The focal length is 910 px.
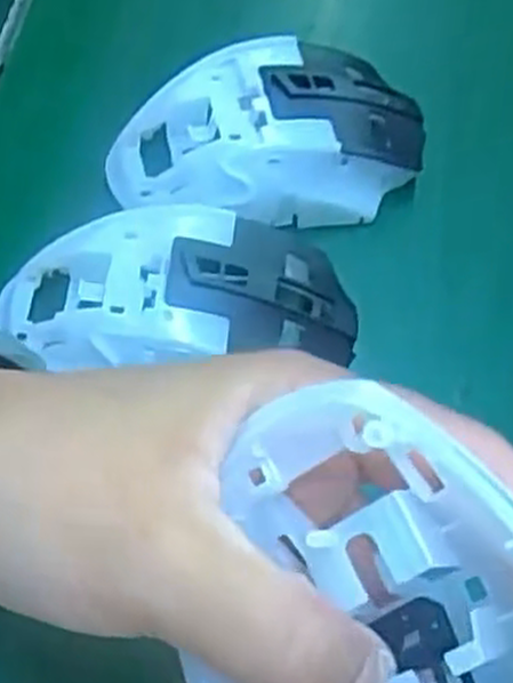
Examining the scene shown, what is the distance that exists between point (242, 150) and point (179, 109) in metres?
0.03

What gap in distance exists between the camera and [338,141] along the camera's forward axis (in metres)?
0.32

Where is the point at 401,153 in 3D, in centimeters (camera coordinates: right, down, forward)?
(5.3, -6.9, 34.3)

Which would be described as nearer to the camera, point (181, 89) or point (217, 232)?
point (217, 232)

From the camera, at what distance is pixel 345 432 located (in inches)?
6.57

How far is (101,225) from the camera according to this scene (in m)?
0.29

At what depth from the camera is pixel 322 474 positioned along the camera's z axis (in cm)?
18.2

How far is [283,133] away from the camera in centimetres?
31.9

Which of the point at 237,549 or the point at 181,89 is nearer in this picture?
the point at 237,549

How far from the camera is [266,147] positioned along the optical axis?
316mm

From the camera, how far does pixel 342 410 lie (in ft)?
0.54

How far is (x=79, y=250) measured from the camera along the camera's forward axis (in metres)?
0.29

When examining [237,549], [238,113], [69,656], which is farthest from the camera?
[238,113]

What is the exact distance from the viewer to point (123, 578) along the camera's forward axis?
150 millimetres

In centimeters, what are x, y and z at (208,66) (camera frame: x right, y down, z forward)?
(-1.8, -9.8, 33.0)

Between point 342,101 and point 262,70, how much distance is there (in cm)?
3.0

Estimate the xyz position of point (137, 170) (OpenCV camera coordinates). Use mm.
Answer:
(-44, -63, 335)

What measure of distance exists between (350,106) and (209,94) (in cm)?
5.1

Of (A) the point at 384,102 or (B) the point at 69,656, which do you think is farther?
(A) the point at 384,102

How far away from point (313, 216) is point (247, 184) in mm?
29

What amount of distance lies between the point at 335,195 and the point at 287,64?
0.165 ft

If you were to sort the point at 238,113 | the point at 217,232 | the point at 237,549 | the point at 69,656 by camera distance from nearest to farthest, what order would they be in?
the point at 237,549
the point at 69,656
the point at 217,232
the point at 238,113

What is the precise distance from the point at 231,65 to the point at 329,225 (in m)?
0.07
